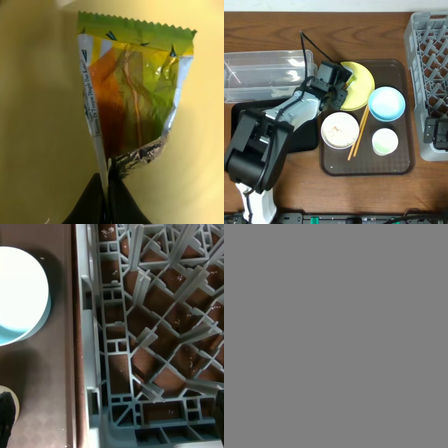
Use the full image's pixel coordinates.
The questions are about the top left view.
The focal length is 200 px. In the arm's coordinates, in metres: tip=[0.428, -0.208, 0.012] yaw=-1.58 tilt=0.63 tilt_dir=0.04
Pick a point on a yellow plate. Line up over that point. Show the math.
Yellow plate: at (9, 125)
Spot straight below the gripper: (102, 179)
Error right in the picture: about -0.051 m
Error up in the picture: about 0.029 m
Picture right, in the arm's axes = (cos(yaw), sin(yaw)) = (cos(-1.58), sin(-1.58)) = (-0.009, -1.000)
Picture up, in the arm's axes = (-sin(yaw), cos(yaw)) = (1.000, -0.009)
Move = error right * picture right + error up * picture up = -0.051 * (-0.009, -1.000) + 0.029 * (1.000, -0.009) = (0.029, 0.051) m
Target = tip + move = (0.428, -0.208) + (0.029, 0.051) = (0.457, -0.157) m
Distance to move = sqrt(0.029^2 + 0.051^2) = 0.059 m
Lined up before moving (within 0.02 m)? 0.059 >= 0.02, so no
